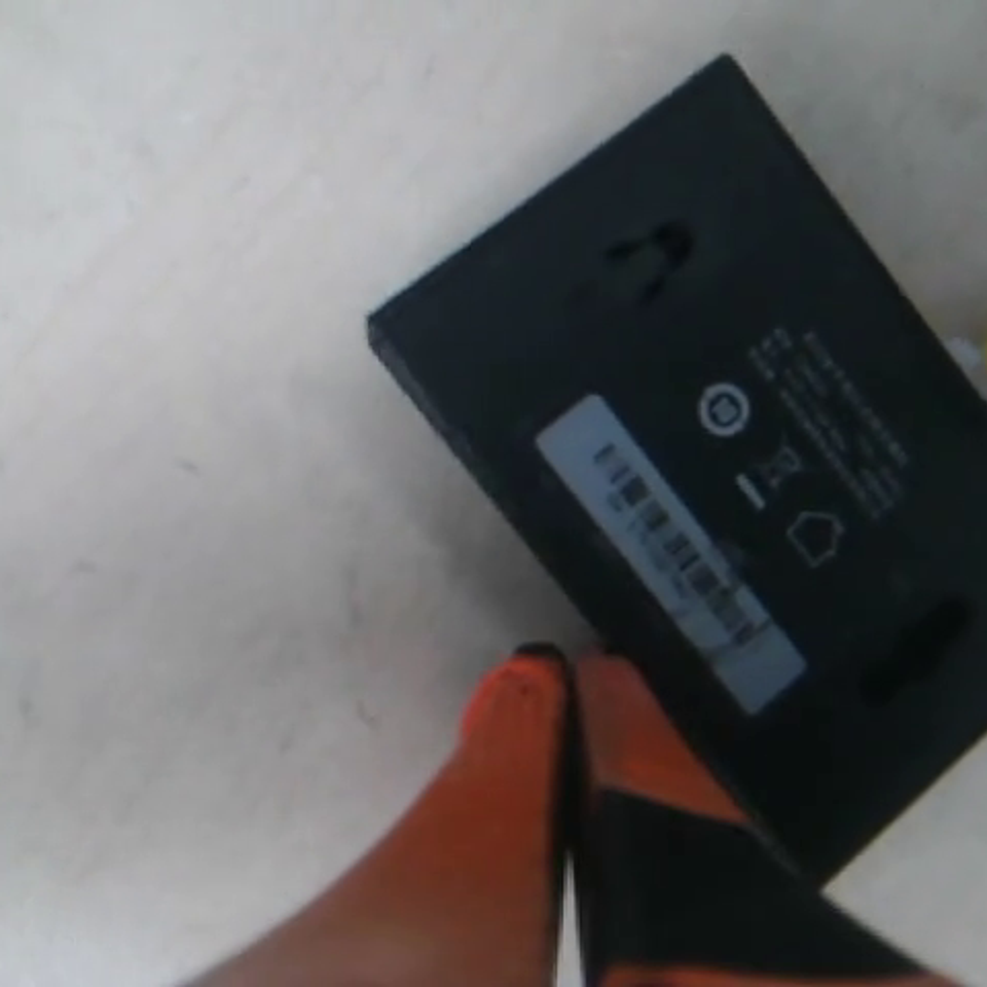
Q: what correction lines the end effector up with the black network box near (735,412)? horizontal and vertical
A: Right 1.7 centimetres and up 3.7 centimetres
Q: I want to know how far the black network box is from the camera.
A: Around 11.0 centimetres
